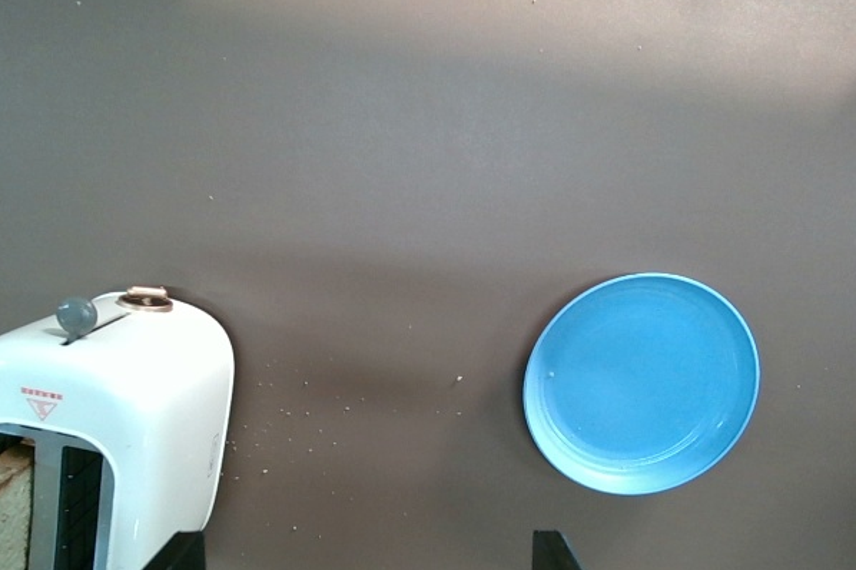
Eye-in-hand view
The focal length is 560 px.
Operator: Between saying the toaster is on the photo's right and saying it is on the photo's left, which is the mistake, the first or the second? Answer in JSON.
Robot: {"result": "the first"}
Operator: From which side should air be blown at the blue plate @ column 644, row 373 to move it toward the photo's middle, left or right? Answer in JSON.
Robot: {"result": "right"}
